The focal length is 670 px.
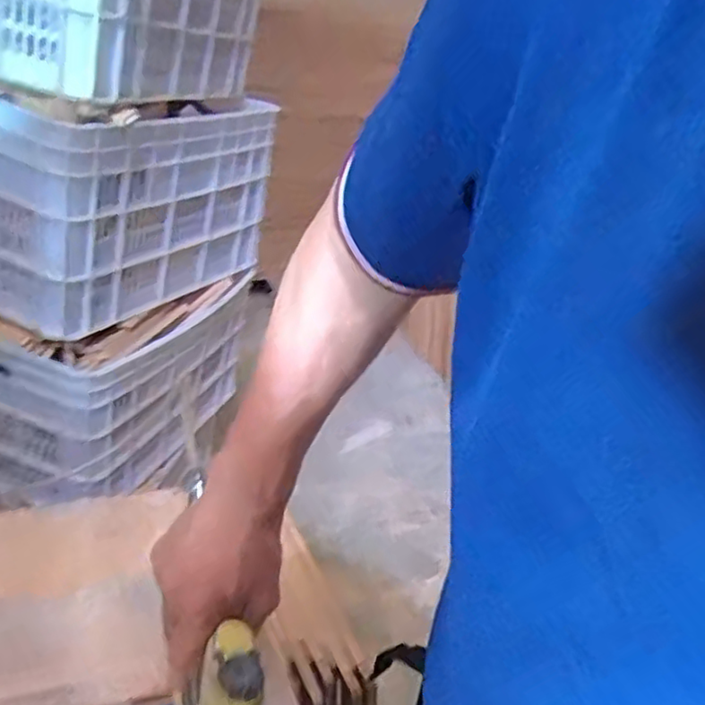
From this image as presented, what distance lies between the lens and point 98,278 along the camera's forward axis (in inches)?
38.62

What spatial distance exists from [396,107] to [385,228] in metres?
0.064

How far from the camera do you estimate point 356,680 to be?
69.1 cm

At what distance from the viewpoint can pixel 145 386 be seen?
1091 millimetres

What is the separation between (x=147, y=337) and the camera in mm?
1092

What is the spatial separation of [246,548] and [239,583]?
0.077 feet

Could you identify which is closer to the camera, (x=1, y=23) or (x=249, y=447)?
(x=249, y=447)

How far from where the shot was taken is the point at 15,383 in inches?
37.82

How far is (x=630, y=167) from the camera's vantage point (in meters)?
0.228

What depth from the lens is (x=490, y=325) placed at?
0.278m

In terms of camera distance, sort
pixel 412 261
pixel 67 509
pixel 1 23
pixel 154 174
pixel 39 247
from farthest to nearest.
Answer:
pixel 154 174
pixel 39 247
pixel 1 23
pixel 67 509
pixel 412 261

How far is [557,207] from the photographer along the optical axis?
24.9 centimetres

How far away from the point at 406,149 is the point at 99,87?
607 millimetres

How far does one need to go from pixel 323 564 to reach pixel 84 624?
51.24 inches

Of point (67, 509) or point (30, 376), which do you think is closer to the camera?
point (67, 509)

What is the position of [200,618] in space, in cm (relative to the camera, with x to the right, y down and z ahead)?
(-9.8, 17.2, 40.7)

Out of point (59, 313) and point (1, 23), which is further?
point (59, 313)

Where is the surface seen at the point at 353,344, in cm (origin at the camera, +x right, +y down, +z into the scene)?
(-0.1, -0.4, 46.4)

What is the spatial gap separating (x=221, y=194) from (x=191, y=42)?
0.246m

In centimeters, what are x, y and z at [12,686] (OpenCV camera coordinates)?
(-26.6, 26.2, 46.6)

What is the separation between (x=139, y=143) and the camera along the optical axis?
3.150ft

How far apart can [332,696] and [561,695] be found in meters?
0.517

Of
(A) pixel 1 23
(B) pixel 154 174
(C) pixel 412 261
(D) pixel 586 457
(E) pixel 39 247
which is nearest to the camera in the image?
(D) pixel 586 457
